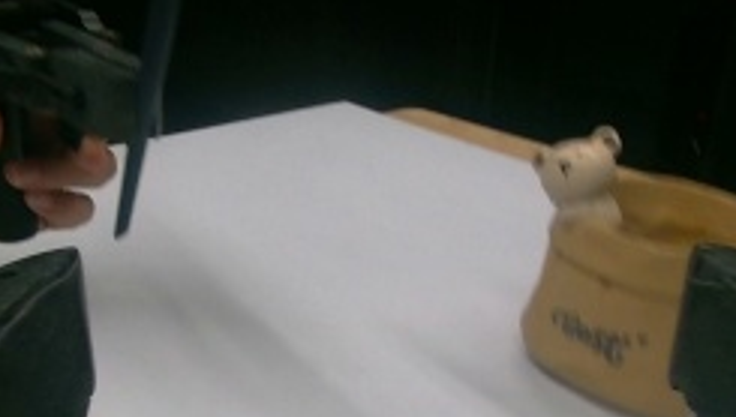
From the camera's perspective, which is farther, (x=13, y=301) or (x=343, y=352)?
(x=343, y=352)

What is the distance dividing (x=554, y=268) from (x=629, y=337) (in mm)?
39

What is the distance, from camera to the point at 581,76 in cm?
164.9

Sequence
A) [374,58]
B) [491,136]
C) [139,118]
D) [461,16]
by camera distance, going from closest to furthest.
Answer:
[139,118] < [491,136] < [374,58] < [461,16]

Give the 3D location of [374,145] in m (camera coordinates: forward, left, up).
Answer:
(0.606, -0.004, 0.058)

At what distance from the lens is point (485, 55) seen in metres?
1.637

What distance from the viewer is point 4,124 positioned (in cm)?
26.1

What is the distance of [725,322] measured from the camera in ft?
0.277

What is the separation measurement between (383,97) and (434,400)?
50.12 inches

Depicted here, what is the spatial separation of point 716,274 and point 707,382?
0.014 m

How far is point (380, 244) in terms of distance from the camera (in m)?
0.410

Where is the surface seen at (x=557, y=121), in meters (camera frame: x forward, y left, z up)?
(1.698, -0.475, 0.219)

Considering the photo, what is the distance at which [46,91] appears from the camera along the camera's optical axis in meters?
0.221

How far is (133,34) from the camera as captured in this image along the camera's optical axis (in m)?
0.976

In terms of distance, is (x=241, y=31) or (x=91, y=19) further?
(x=241, y=31)

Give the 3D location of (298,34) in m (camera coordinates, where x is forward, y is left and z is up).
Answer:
(1.259, 0.135, 0.334)

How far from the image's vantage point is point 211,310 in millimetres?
336

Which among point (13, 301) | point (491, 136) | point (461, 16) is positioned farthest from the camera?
point (461, 16)

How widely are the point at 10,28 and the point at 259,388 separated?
0.594 ft

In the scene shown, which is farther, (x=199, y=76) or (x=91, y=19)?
(x=199, y=76)

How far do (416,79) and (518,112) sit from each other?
11.72 inches

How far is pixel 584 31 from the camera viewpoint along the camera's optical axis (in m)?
1.609

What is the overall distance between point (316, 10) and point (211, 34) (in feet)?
0.810
